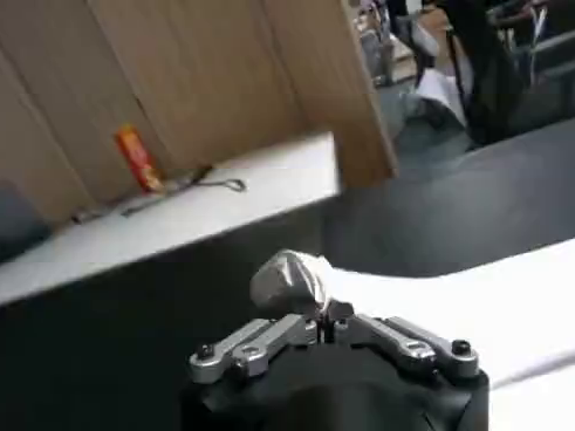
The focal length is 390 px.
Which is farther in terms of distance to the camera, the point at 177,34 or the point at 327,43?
the point at 177,34

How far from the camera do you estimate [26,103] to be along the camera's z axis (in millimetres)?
1520

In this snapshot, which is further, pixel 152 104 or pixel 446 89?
pixel 446 89

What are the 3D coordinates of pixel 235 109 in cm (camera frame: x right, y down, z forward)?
(-17.7, -36.7, 134.7)

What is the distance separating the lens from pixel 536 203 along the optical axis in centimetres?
39.1

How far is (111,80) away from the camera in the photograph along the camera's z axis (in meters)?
1.311

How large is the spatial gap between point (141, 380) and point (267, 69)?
1.128 metres

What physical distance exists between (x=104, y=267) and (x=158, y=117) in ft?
2.347

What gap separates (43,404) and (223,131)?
1.064m

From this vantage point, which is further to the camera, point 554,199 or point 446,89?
point 446,89

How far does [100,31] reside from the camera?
47.99 inches

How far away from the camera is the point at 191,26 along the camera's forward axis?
123.5cm

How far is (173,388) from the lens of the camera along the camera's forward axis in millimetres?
362

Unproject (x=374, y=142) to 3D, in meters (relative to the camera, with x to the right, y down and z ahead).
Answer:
(0.239, -0.201, 1.054)

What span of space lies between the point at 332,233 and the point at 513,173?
0.774ft

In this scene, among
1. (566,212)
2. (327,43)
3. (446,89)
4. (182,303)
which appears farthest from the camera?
(446,89)

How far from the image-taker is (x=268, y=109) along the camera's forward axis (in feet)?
4.443

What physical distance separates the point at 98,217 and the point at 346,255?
1.022m

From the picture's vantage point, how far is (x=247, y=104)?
1.343 metres

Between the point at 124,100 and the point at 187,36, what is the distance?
1.008ft

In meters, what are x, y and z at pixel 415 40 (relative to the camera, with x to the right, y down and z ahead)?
(1.161, -1.589, 3.449)

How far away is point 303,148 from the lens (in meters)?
1.007

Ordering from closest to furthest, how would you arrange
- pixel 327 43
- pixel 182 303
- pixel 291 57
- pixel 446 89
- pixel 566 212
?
pixel 566 212 < pixel 182 303 < pixel 327 43 < pixel 291 57 < pixel 446 89
